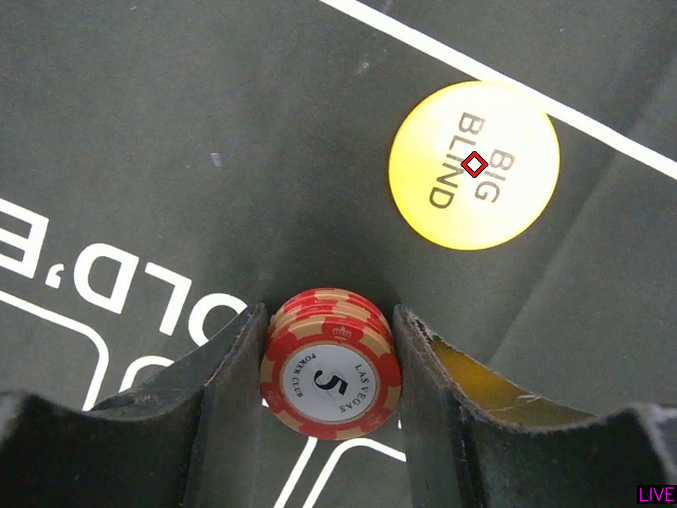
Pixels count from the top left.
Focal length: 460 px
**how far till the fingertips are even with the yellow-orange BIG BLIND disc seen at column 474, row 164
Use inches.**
1.1in

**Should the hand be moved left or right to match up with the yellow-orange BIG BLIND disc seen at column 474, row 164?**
Right

